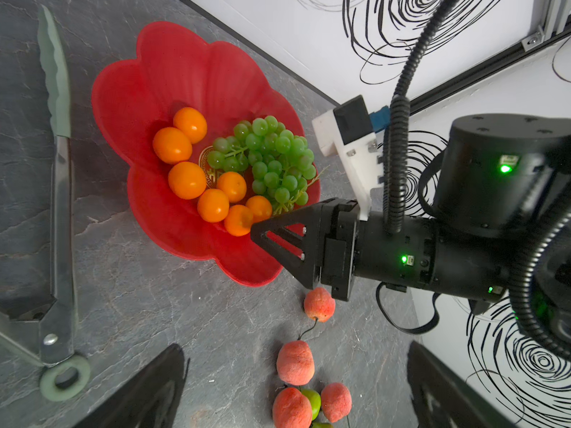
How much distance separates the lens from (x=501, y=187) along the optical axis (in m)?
0.131

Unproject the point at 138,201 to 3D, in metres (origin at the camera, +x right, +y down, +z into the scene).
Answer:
(-0.103, -0.008, 0.174)

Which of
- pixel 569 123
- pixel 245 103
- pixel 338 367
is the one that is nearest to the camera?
pixel 569 123

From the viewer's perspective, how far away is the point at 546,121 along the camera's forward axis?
13.2cm

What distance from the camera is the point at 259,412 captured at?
9.96 inches

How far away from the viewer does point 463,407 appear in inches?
2.32

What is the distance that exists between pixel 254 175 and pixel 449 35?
53.8cm

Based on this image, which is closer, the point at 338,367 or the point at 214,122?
the point at 214,122

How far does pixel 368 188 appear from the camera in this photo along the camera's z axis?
20.3cm

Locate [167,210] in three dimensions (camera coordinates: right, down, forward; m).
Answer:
(-0.101, -0.003, 0.211)

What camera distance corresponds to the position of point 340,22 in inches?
17.02

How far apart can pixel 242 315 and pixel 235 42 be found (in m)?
0.361

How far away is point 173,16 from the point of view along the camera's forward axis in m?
0.297

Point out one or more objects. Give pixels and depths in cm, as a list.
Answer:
- red bowl (194, 62): 25.6 cm
- grapes (271, 159): 30.5 cm

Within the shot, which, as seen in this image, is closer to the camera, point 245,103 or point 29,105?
point 29,105

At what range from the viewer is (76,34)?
0.219 metres

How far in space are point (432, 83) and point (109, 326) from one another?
2.659 ft

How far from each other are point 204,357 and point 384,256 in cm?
18.5
